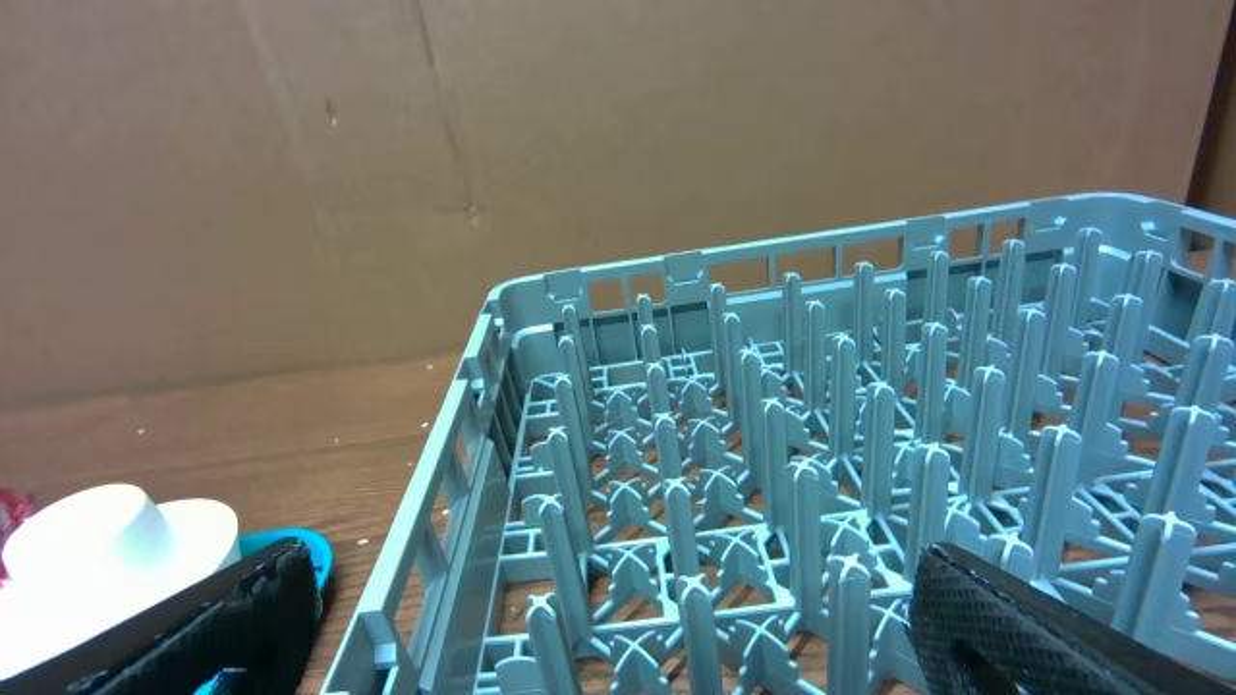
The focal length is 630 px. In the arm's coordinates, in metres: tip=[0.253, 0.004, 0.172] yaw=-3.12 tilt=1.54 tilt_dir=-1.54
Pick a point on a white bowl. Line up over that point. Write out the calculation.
White bowl: pixel (116, 531)
Where the gripper would land: below the picture
Gap right in the picture ≈ -0.261 m
Gap up in the picture ≈ 0.159 m
Picture right, in the arm's axes = (cos(yaw), sin(yaw)) = (cos(-3.12), sin(-3.12)) = (-1.000, -0.022)
Picture up, in the arm's axes = (-sin(yaw), cos(yaw)) = (0.022, -1.000)
Move = gap right · picture right + gap up · picture up = -0.261 · (-1.000, -0.022) + 0.159 · (0.022, -1.000) = (0.264, -0.153) m
New position = tip + move = (0.253, 0.004) + (0.264, -0.153) = (0.517, -0.149) m
Distance to move = √(0.264² + (-0.153)²) = 0.305 m
Lined up to begin with (within 0.02 m)? 0.305 ≥ 0.02, so no
